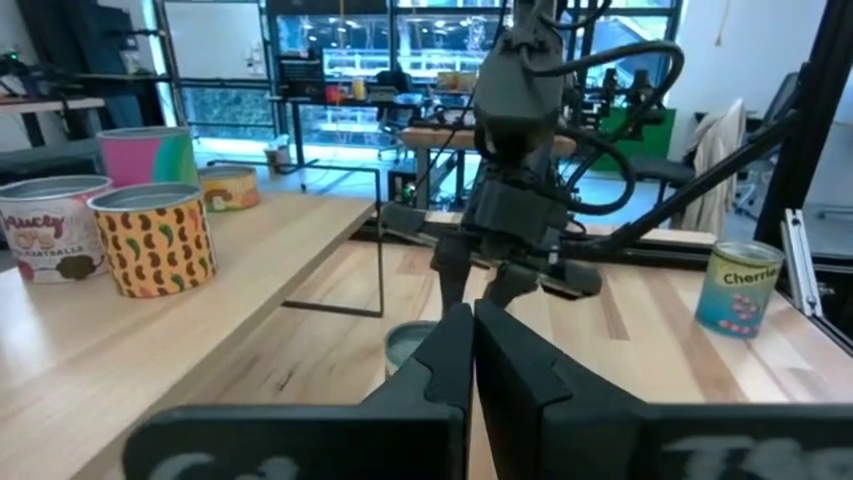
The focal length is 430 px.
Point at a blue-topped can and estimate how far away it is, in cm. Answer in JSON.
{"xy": [744, 264], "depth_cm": 46.1}
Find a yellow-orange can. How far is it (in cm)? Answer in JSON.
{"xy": [149, 215], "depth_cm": 25.0}
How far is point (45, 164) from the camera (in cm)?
260.9
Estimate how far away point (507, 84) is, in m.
0.302
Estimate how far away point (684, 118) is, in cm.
374.9
